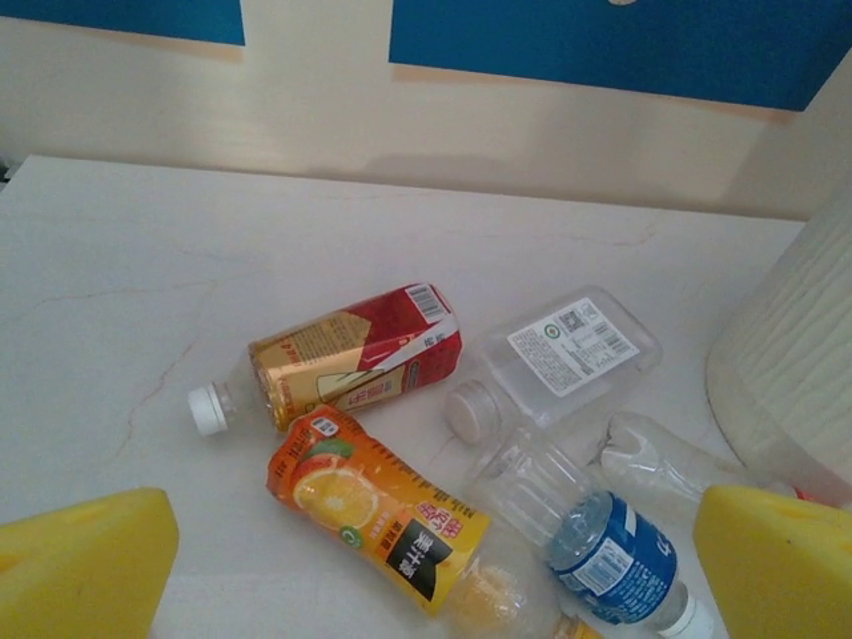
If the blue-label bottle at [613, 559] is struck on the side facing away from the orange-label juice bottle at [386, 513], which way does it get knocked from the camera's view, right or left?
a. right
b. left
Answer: b
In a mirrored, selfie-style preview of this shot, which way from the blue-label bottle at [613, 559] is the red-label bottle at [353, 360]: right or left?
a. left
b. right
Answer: b
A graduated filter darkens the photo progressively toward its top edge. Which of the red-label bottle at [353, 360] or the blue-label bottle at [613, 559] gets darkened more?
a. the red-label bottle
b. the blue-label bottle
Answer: a
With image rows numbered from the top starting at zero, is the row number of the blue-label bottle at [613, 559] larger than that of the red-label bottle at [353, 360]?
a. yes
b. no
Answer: a
